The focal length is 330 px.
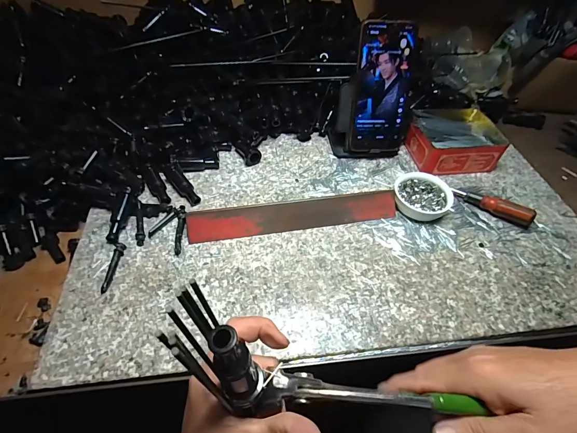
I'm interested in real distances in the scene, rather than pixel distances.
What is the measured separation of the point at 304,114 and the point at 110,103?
305 mm

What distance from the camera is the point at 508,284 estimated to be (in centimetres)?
36.9

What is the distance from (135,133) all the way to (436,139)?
17.90 inches

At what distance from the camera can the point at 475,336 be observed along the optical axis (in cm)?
32.7

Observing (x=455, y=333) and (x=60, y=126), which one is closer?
(x=455, y=333)

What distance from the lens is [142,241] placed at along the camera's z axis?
380mm

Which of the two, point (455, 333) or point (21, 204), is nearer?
point (455, 333)

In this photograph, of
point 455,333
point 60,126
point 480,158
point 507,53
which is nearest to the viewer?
point 455,333

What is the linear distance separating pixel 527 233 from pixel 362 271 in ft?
0.760

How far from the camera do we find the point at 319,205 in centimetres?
40.5

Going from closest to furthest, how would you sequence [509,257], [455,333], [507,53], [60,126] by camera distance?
[455,333] < [509,257] < [60,126] < [507,53]

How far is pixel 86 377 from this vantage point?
0.937 feet

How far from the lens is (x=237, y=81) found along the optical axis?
492 millimetres

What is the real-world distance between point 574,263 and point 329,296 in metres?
0.306

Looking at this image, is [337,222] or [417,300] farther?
[337,222]

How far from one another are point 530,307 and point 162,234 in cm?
42.0

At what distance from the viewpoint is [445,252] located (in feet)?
1.287

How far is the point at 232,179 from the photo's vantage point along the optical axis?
18.10 inches

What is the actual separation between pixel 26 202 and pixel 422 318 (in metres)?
0.492

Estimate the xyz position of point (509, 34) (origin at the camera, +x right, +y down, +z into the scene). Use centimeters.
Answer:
(43.0, -35.5, 63.4)

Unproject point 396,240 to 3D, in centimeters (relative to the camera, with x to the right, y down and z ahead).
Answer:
(13.2, 3.0, 40.0)

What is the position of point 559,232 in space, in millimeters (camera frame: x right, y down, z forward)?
(354, 21, 425)

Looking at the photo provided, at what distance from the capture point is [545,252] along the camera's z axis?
40.2 cm
